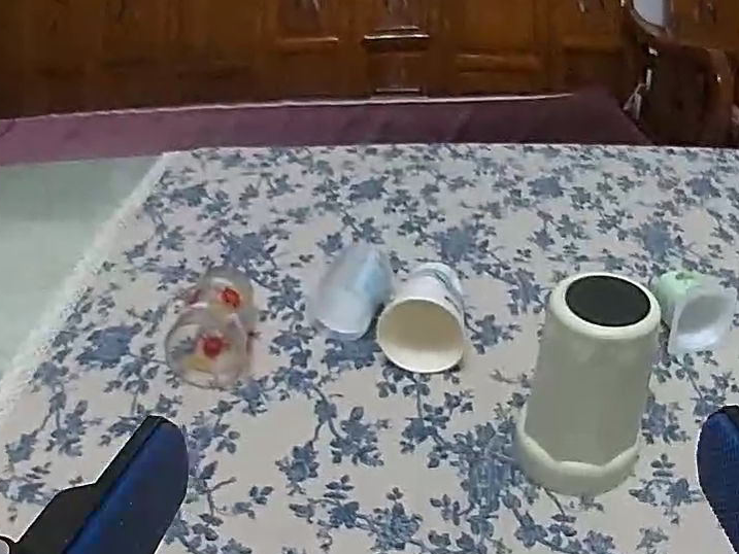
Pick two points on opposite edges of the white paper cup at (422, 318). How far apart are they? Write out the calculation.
Actual size ≈ 6.7 cm
Edge pixels: (379, 318), (464, 318)
Size in the image = 464 - 379 = 85 px
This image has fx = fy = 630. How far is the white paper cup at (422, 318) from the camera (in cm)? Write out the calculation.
Depth = focal length × actual size / size in the image = 630 × 6.7 / 85 = 49.7 cm
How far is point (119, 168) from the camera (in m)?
0.870
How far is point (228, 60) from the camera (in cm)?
151.0
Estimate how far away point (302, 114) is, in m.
1.417
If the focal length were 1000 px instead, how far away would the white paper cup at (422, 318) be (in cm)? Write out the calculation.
Depth = focal length × actual size / size in the image = 1000 × 6.7 / 85 = 78.8 cm
